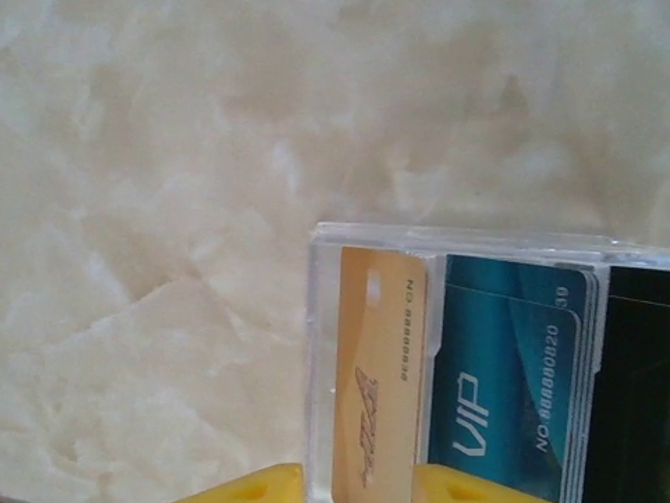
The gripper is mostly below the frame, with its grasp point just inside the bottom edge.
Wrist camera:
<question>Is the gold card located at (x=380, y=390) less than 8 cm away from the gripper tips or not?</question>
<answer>Yes.</answer>
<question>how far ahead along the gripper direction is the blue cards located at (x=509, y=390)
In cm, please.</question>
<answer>~3.3 cm.</answer>
